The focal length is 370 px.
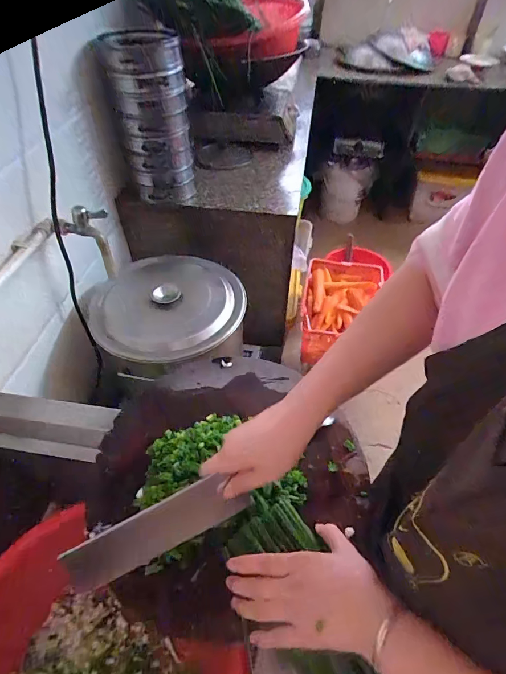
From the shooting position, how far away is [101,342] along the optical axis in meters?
0.765

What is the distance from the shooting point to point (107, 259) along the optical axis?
810 mm

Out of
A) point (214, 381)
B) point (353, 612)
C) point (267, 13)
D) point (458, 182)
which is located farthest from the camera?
point (458, 182)

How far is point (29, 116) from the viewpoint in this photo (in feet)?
2.277

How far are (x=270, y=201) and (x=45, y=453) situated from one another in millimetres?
787

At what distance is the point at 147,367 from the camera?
738 mm

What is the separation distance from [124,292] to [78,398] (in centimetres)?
26.0

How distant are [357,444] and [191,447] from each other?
0.220 meters

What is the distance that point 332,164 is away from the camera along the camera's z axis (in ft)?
6.894

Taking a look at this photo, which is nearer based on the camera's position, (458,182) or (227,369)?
(227,369)

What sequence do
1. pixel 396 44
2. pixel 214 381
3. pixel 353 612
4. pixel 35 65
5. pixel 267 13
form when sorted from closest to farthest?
pixel 353 612, pixel 214 381, pixel 35 65, pixel 267 13, pixel 396 44

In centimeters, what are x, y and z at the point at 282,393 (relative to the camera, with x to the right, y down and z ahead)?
(4.4, 8.4, 56.2)

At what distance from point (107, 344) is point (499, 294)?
2.267 feet

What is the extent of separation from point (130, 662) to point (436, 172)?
220.1 centimetres

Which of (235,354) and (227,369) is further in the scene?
(235,354)

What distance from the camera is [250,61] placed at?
3.595 feet

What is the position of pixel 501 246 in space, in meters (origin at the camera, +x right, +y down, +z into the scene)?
(0.161, -0.059, 0.242)

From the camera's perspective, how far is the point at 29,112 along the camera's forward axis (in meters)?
0.689

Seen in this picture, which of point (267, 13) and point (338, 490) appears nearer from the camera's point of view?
point (338, 490)

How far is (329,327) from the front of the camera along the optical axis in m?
1.199

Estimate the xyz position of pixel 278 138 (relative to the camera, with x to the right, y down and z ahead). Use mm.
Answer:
(85, -654, 1228)

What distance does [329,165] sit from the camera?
2.081 metres

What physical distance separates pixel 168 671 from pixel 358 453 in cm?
45.5
